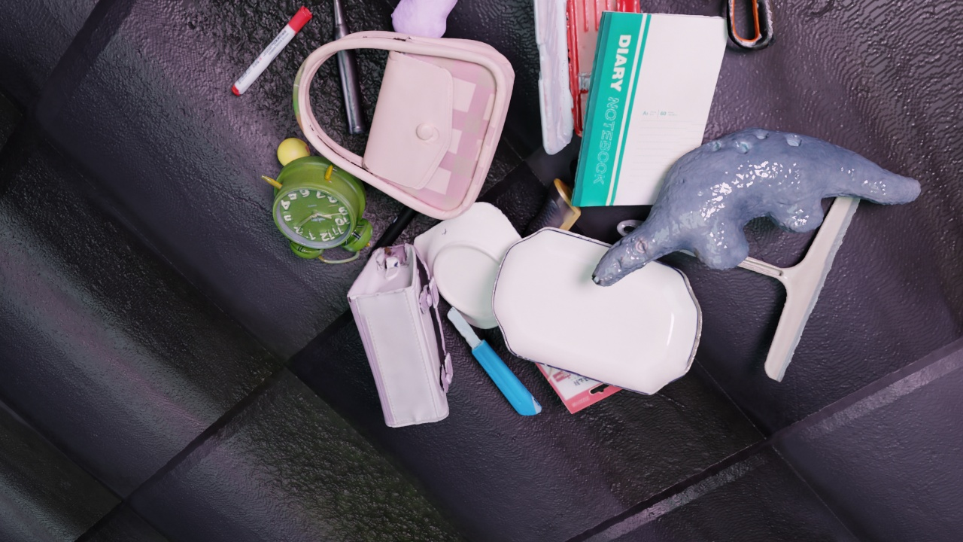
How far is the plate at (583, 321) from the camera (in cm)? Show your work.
Edge pixels: (494, 282), (699, 344)
Real size parallel to the image plane ≈ 25.7 cm
Size in the image = √((699 − 494)² + (344 − 282)²) = 214 px
Focal length ≈ 690 px
Depth = focal length × real size ÷ size in the image = 690 × 25.7 ÷ 214 = 82.9 cm
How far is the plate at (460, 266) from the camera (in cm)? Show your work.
Edge pixels: (439, 222), (497, 325)
Real size parallel to the image plane ≈ 15.0 cm
Size in the image = √((497 − 439)² + (325 − 222)²) = 118 px
Depth = focal length × real size ÷ size in the image = 690 × 15.0 ÷ 118 = 87.7 cm
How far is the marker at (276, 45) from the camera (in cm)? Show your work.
Edge pixels: (308, 9), (233, 93)
Real size parallel to the image plane ≈ 13.8 cm
Size in the image = √((308 − 233)² + (93 − 9)²) = 113 px
Depth = focal length × real size ÷ size in the image = 690 × 13.8 ÷ 113 = 84.3 cm
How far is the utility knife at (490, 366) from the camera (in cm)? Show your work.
Edge pixels: (448, 311), (534, 415)
Real size parallel to the image plane ≈ 18.4 cm
Size in the image = √((534 − 448)² + (415 − 311)²) = 135 px
Depth = focal length × real size ÷ size in the image = 690 × 18.4 ÷ 135 = 94.0 cm
